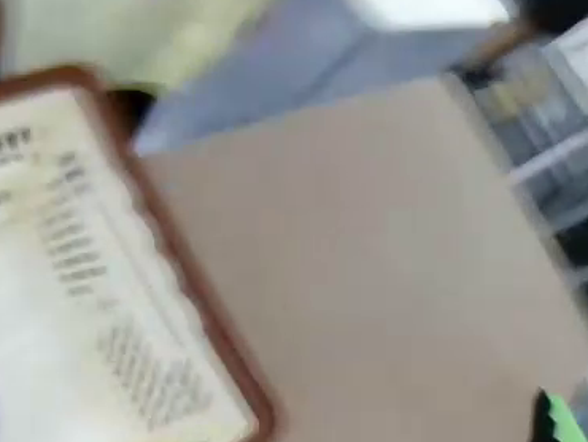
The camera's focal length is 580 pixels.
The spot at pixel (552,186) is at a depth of 2822 mm.
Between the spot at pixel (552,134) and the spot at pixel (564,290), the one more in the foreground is the spot at pixel (564,290).
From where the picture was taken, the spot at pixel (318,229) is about 675 mm away.
